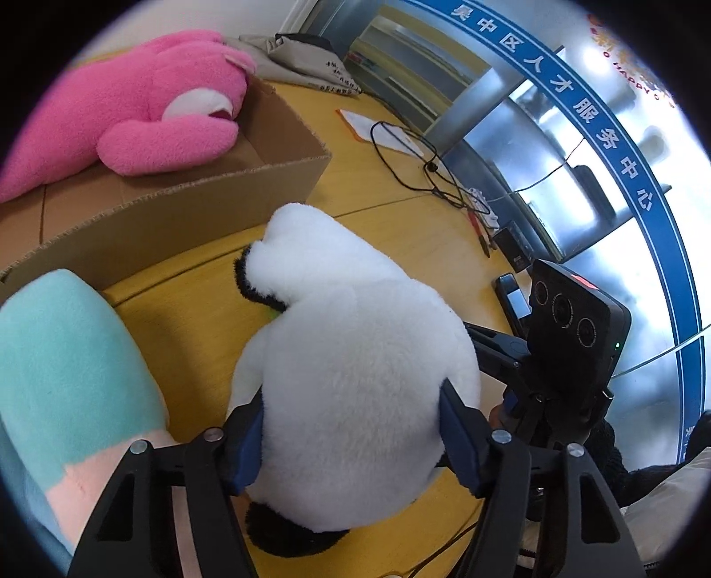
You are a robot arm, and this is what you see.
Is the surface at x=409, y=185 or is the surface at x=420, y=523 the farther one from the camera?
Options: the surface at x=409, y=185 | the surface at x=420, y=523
the surface at x=409, y=185
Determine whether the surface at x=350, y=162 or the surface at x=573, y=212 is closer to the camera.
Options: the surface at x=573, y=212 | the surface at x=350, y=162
the surface at x=350, y=162
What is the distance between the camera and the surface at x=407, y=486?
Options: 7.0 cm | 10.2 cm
10.2 cm
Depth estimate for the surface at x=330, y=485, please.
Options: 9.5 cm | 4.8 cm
9.5 cm
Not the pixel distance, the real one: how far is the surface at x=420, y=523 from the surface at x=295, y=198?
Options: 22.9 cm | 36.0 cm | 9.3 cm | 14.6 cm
36.0 cm
